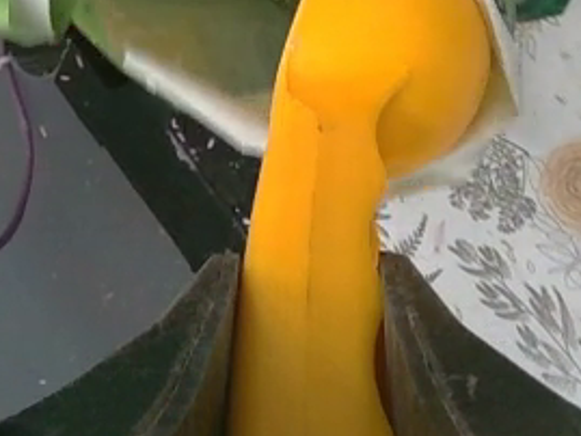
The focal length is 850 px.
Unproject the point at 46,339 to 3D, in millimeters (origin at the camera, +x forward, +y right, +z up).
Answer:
(685, -192, -95)

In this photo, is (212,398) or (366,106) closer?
(212,398)

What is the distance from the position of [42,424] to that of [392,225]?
0.361m

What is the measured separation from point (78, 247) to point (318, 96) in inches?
19.31

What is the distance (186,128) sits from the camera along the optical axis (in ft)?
1.694

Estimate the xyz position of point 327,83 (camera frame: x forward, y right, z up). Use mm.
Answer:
(161, 7, 26)

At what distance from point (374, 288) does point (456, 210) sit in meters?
0.282

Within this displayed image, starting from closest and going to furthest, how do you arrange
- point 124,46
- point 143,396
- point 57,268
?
point 143,396 → point 124,46 → point 57,268

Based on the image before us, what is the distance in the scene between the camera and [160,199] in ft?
1.794

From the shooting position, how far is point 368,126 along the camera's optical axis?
0.156 metres

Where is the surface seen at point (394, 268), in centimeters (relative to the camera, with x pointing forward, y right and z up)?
(13.3, 1.6, -0.8)

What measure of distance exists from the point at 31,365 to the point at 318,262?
629mm

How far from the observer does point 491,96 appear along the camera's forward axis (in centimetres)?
19.7

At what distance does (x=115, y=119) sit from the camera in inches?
21.99

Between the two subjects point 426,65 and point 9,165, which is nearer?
point 426,65

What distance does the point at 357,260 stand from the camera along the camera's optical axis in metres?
0.131

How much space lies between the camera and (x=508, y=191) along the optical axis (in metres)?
0.383

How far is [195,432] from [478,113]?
5.21 inches

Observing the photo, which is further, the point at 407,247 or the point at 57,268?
the point at 57,268

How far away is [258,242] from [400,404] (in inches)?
1.77

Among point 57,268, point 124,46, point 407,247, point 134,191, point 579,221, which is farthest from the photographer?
point 57,268

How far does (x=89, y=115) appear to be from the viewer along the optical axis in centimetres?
57.7

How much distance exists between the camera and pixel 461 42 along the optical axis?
0.178 m
